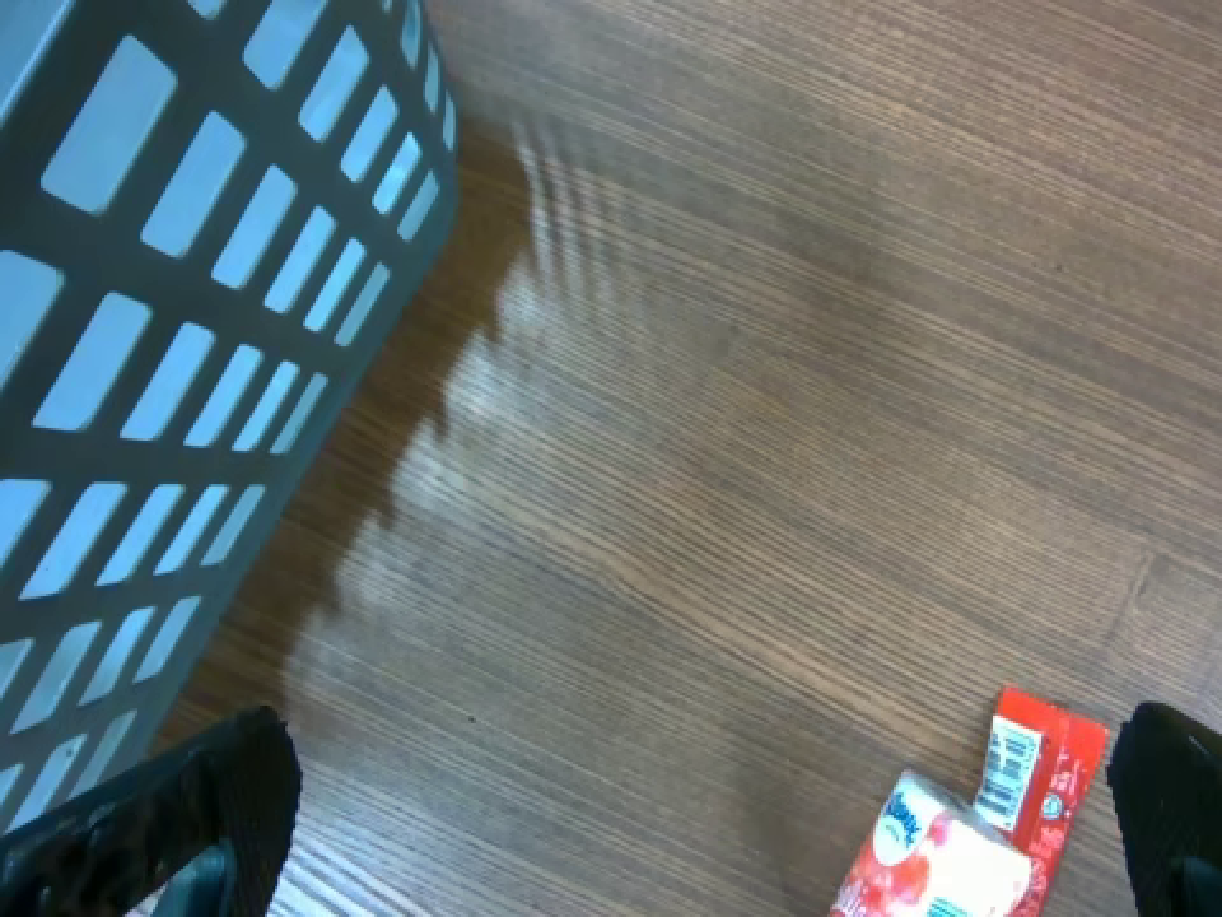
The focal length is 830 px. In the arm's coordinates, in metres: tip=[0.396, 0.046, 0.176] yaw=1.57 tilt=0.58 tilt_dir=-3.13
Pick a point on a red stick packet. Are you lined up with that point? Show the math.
Red stick packet: at (1045, 755)
Going straight down, the gripper lands at: (711, 629)
Gap right in the picture ≈ 0.110 m
Gap up in the picture ≈ -0.039 m
Picture right, in the arm's axes = (cos(yaw), sin(yaw)) = (cos(1.57), sin(1.57)) = (0.001, 1.000)
Picture up, in the arm's axes = (-sin(yaw), cos(yaw)) = (-1.000, 0.001)
Move = gap right · picture right + gap up · picture up = 0.110 · (0.001, 1.000) + (-0.039) · (-1.000, 0.001) = (0.039, 0.110) m
Target = tip + move = (0.396, 0.046) + (0.039, 0.110) = (0.435, 0.156) m
Distance to move = √(0.039² + 0.110²) = 0.117 m
Lined up (within 0.02 m)? 0.117 ≥ 0.02, so no
